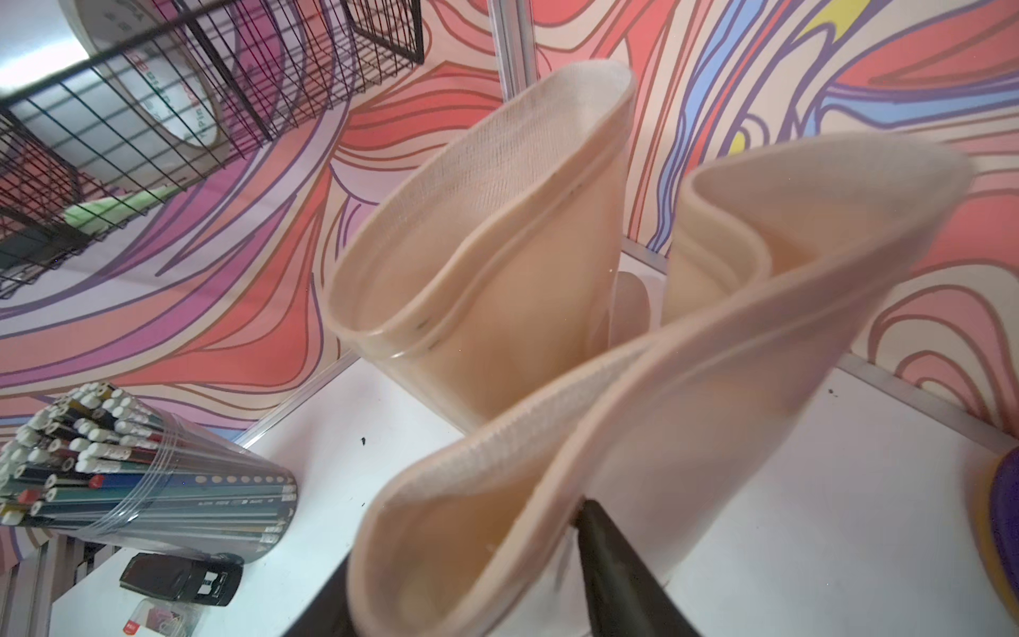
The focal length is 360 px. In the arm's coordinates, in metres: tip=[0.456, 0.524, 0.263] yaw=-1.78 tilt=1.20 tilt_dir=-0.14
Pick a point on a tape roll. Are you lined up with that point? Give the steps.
Tape roll: at (132, 118)
Where the gripper would land if it went straight down: (551, 612)
Error right in the image ≈ -0.185 m
Error up in the image ≈ 0.174 m
Image right, in the arm's axes = (cos(yaw), sin(yaw)) = (cos(-1.78), sin(-1.78)) = (-0.208, -0.978)
Image up, in the arm's axes = (-sin(yaw), cos(yaw)) = (0.978, -0.208)
Move = error right * image right + error up * image up = -0.185 * (-0.208, -0.978) + 0.174 * (0.978, -0.208) = (0.209, 0.145) m
Target = tip + move = (0.456, 0.524) + (0.209, 0.145) = (0.665, 0.669) m
Distance to move = sqrt(0.209^2 + 0.145^2) = 0.254 m
Lined up (within 0.02 m)? 0.254 >= 0.02, so no
